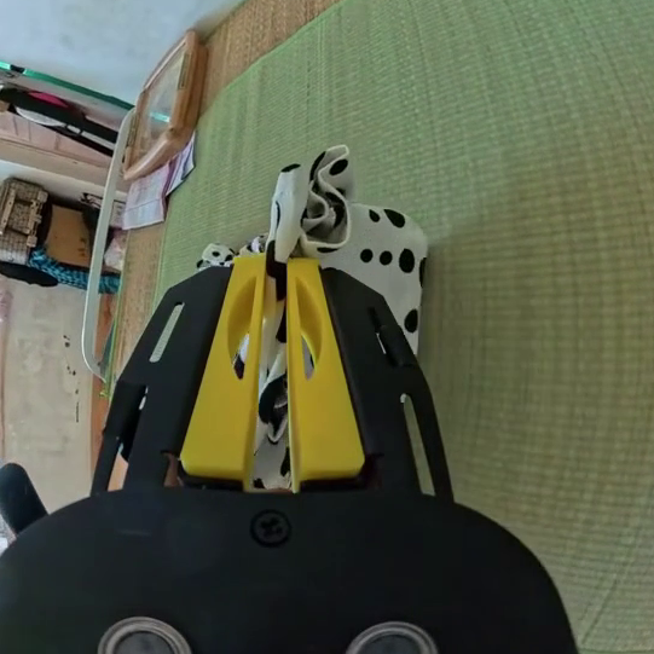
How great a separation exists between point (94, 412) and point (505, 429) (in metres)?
3.541

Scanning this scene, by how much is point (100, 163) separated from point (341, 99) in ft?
6.583

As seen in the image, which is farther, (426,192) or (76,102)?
(76,102)

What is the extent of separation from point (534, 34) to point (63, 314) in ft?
11.204

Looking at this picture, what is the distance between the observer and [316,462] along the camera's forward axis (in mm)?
68

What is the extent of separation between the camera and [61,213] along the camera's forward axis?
184.5cm

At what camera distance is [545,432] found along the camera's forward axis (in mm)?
246

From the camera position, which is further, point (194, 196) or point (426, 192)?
point (194, 196)

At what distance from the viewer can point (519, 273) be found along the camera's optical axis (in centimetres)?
26.6

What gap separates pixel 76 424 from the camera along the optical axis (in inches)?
105.12

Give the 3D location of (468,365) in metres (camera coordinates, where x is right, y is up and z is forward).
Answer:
(0.127, -0.037, 0.295)

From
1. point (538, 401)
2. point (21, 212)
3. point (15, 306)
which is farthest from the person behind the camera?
point (15, 306)

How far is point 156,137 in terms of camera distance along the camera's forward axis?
27.61 inches

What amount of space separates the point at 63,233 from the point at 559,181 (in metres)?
2.699

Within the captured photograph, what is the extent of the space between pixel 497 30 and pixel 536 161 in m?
0.164

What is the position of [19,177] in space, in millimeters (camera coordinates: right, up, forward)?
(-2028, 925, 1487)

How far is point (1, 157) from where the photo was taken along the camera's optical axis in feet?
4.001

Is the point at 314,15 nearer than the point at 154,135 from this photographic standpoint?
Yes

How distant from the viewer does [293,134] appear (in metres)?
0.458

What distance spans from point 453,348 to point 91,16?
1182mm

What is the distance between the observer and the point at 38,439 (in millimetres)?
2393

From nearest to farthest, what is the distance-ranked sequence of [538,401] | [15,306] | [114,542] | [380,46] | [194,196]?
[114,542] < [538,401] < [380,46] < [194,196] < [15,306]

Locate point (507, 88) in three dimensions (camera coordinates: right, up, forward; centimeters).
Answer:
(18.9, 22.0, 25.7)
